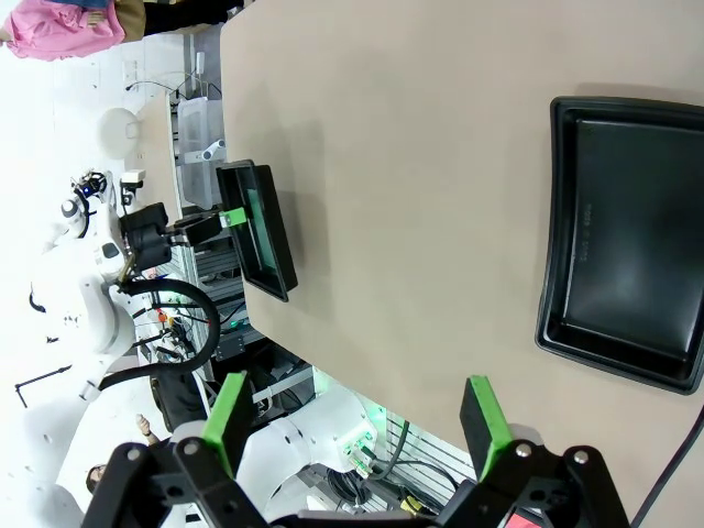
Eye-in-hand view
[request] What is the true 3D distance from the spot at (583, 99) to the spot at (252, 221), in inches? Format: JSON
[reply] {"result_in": 18.9}
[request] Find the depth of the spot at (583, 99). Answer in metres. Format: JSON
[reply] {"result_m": 0.212}
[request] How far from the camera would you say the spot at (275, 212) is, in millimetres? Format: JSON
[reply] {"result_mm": 501}
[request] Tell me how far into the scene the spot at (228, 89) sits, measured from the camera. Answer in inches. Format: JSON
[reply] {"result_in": 24.7}
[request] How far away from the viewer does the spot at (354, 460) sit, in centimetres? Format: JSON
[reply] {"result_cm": 75.2}
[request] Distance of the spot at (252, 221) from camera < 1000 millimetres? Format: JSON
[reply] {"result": true}
